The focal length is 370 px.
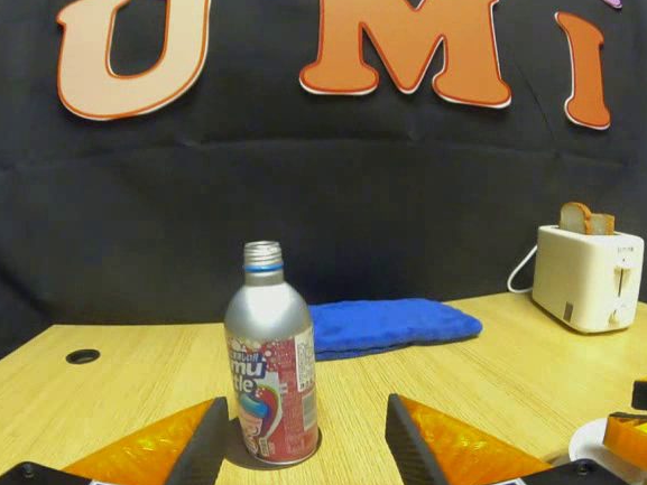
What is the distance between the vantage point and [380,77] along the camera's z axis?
48.6 centimetres

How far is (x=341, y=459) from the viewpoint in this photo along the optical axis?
0.241 meters

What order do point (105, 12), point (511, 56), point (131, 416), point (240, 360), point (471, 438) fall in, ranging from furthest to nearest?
point (511, 56) → point (105, 12) → point (131, 416) → point (240, 360) → point (471, 438)

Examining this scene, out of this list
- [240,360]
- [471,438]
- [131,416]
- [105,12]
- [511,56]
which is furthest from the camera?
[511,56]

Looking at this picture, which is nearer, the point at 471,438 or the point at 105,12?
the point at 471,438

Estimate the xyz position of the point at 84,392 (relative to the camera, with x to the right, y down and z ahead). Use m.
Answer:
(-0.278, 0.200, 0.318)

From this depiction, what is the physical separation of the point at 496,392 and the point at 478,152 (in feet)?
1.397

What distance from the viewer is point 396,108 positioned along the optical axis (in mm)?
506

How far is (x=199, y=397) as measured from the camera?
341 millimetres

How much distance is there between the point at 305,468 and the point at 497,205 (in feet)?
1.775

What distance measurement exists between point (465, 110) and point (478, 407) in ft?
1.619

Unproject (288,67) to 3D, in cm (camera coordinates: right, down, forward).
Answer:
(-4.6, -28.7, 46.0)

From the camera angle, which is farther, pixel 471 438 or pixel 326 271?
pixel 326 271

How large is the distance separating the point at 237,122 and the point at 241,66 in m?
0.097

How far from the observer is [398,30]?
18.20 inches

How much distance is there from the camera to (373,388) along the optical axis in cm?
36.0

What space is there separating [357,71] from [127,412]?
58.1 cm

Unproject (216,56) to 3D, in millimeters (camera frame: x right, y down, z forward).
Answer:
(-148, -308, 438)

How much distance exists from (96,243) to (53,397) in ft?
0.930

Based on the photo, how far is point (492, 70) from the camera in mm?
497

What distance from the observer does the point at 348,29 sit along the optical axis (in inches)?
17.77

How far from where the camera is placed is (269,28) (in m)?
0.438

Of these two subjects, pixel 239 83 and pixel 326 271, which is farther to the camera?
pixel 326 271
